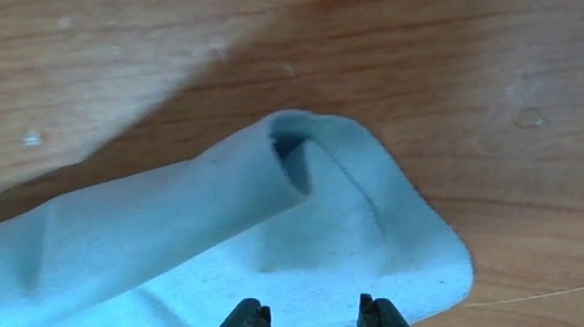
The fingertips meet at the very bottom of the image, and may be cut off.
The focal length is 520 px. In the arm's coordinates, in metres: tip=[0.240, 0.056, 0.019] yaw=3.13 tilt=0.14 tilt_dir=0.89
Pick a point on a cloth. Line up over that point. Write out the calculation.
Cloth: at (65, 313)
Spot straight below the gripper: (320, 280)
Error right in the image ≈ -0.047 m
Error up in the image ≈ 0.001 m
Image right, in the arm's axes = (cos(yaw), sin(yaw)) = (cos(3.13), sin(3.13)) = (-1.000, 0.012)
Image up, in the arm's axes = (-sin(yaw), cos(yaw)) = (-0.012, -1.000)
Move = error right × image right + error up × image up = -0.047 × (-1.000, 0.012) + 0.001 × (-0.012, -1.000) = (0.047, -0.002) m
New position = tip + move = (0.240, 0.056) + (0.047, -0.002) = (0.287, 0.054) m
Length of the move = √(0.047² + (-0.002)²) = 0.047 m
Lined up to begin with (within 0.02 m)? 0.047 ≥ 0.02, so no
